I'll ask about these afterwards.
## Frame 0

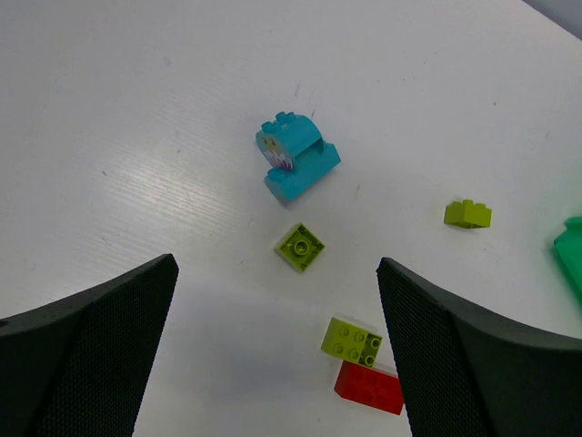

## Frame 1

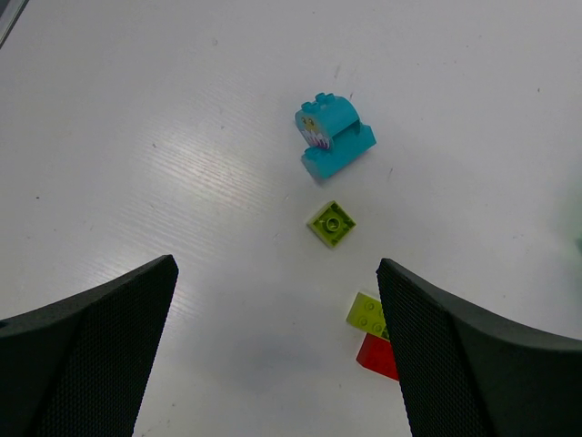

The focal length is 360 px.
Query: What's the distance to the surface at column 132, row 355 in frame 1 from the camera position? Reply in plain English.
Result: It's roughly 10.9 centimeters from the lens.
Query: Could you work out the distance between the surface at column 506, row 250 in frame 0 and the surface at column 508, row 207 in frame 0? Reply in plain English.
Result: That's roughly 5.0 centimeters.
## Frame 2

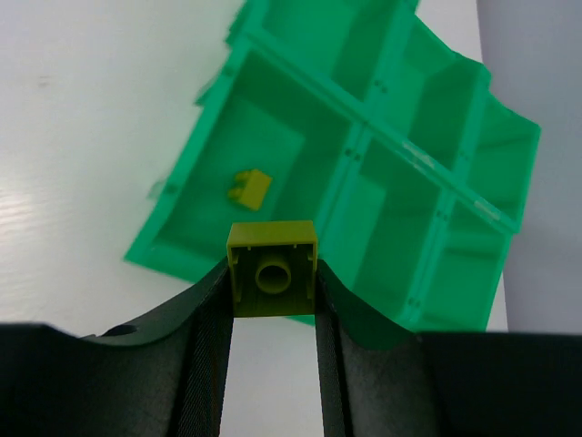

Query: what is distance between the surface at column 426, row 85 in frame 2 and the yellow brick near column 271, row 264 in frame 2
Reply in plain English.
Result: Close to 38.5 centimeters.
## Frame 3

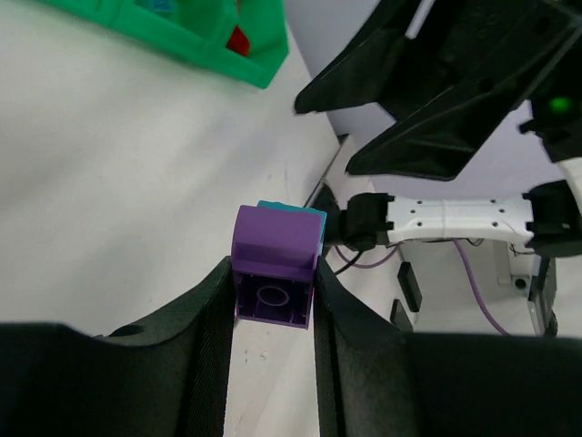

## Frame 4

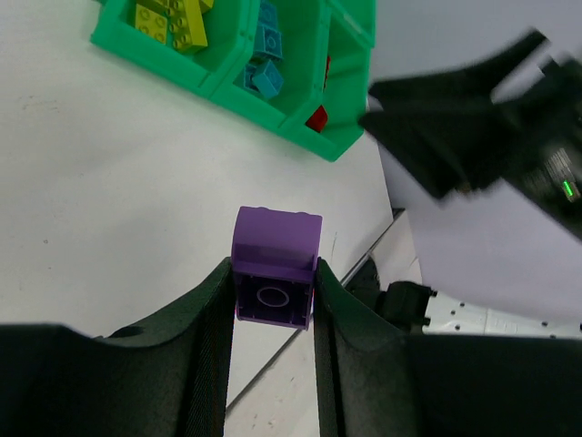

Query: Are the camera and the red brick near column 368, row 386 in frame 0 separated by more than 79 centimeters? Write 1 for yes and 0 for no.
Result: 0
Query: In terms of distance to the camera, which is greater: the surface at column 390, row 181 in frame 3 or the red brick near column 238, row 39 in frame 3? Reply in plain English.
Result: The surface at column 390, row 181 in frame 3 is deeper.
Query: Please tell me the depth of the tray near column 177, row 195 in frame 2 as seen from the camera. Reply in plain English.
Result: About 22.5 centimeters.
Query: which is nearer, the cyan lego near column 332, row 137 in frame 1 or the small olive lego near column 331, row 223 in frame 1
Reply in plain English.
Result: The cyan lego is closer.
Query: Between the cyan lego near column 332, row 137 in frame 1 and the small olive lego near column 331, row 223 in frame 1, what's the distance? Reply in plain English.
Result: 8.7 centimeters or so.
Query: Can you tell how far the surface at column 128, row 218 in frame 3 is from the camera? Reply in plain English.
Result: It's roughly 36.6 centimeters from the lens.
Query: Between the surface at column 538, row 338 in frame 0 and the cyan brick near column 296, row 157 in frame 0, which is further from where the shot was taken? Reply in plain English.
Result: Looks like the cyan brick near column 296, row 157 in frame 0.
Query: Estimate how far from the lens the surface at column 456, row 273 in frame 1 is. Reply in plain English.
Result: Depth: 37.6 centimeters.
